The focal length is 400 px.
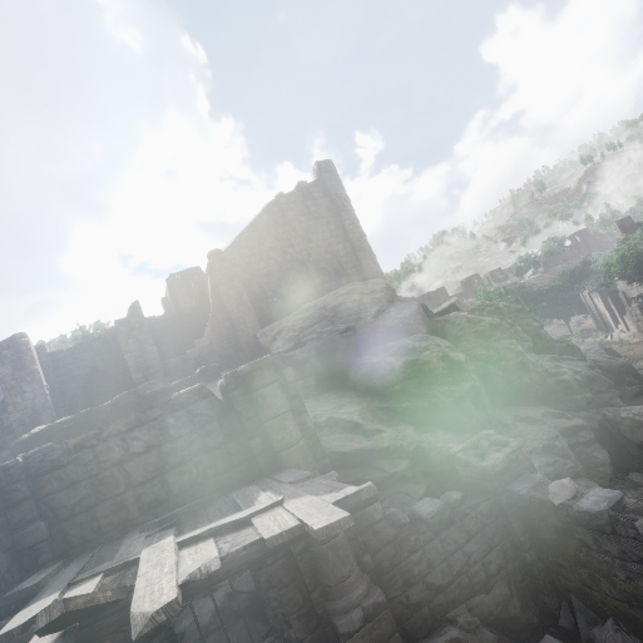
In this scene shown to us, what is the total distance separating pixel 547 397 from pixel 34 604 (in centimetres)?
1970

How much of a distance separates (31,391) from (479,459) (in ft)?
58.0

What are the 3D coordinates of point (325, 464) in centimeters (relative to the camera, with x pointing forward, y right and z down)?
(812, 9, 288)

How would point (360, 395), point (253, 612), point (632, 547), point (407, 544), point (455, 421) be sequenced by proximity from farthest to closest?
point (360, 395)
point (455, 421)
point (253, 612)
point (407, 544)
point (632, 547)

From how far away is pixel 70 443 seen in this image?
7.06m

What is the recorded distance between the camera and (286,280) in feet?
79.0

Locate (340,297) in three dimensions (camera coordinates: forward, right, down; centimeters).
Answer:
(1988, 96, -118)

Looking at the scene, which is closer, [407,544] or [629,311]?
[407,544]

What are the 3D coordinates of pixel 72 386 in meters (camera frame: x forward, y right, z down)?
(22.49, -13.61, 3.57)

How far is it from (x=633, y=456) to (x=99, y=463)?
18.4 metres

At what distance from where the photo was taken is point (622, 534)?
6949 millimetres

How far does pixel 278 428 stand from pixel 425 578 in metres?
4.55

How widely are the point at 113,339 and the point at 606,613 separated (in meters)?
24.5

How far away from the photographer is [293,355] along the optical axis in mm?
15960

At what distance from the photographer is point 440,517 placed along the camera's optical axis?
883cm

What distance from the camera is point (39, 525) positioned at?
253 inches

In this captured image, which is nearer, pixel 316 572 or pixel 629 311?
pixel 316 572

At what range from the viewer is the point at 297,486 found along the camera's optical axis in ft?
18.9

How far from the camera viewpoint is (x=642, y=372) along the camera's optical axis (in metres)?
30.5

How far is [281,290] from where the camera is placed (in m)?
23.7

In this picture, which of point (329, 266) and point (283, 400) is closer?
point (283, 400)

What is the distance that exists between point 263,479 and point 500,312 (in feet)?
69.3

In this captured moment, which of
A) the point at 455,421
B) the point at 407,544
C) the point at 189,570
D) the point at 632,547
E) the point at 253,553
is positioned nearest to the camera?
the point at 189,570
